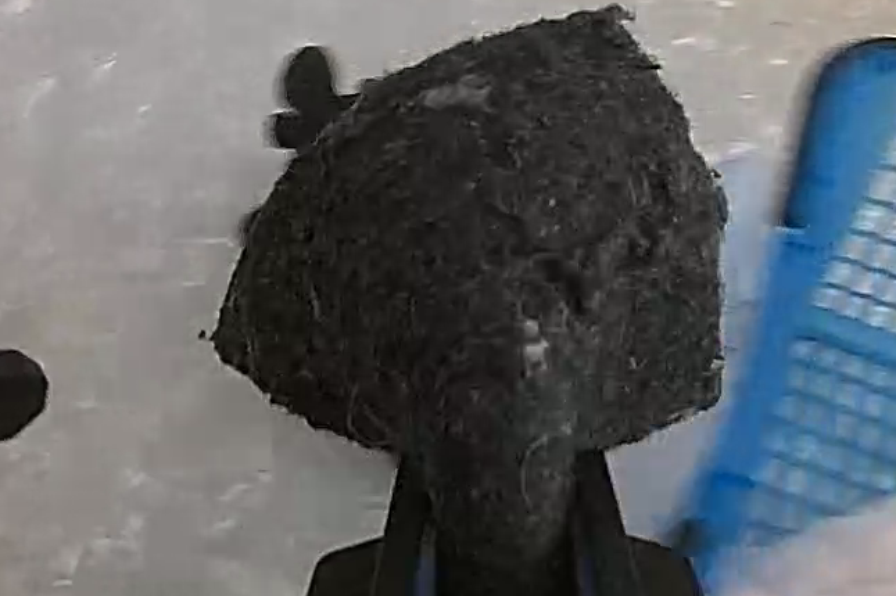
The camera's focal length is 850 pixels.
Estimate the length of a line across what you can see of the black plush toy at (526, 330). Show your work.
Real span ≈ 6.3 cm
Edge pixels: (351, 437), (724, 212)
Apparent span = √((724 - 351)² + (437 - 212)²) = 436 px
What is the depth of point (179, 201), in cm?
36.3
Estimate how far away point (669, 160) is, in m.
0.119
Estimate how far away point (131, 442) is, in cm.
29.4
